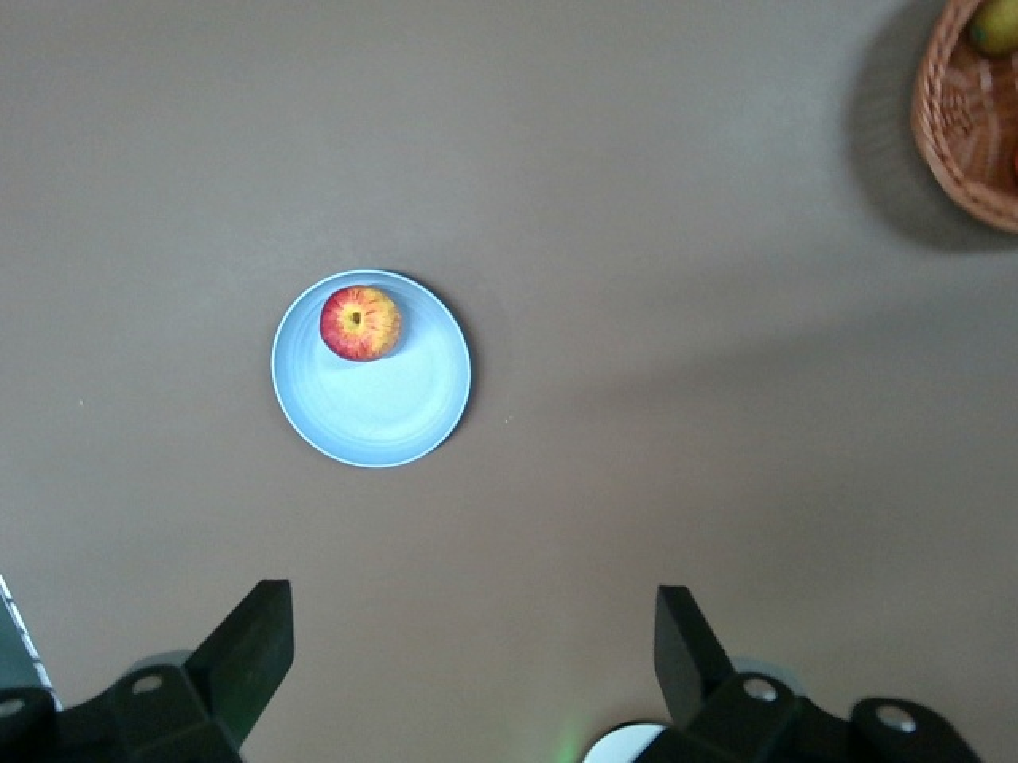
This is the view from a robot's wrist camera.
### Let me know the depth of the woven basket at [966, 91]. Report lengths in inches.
21.2

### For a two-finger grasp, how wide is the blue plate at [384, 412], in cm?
19.7

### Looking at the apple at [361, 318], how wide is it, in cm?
7.2

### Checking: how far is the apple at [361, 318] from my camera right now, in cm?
56.3

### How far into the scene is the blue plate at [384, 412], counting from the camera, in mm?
635

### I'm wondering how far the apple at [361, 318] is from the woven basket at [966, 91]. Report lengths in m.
0.573

